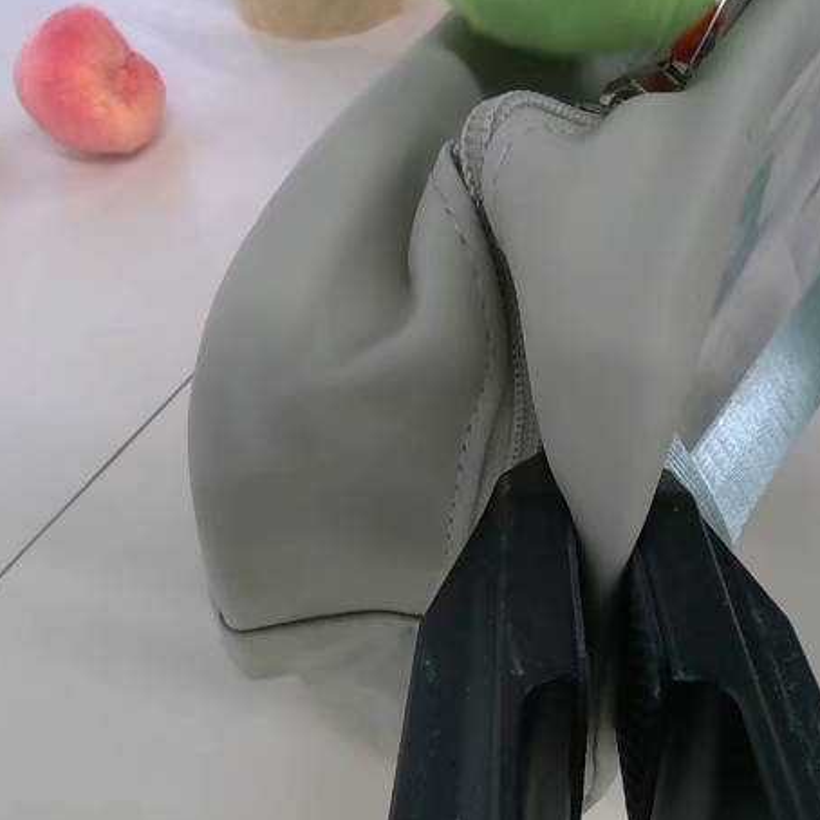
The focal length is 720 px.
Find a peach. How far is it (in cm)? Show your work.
Location: (87, 102)
Edges: (44, 133), (132, 49)
Span in pixels = sqrt((132 - 44)^2 + (133 - 49)^2) = 122 px
True span ≈ 5.6 cm
Distance = focal length * true span / span in pixels = 720 * 5.6 / 122 = 33.0 cm
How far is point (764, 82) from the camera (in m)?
0.097
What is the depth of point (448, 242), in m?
0.095
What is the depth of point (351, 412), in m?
0.100
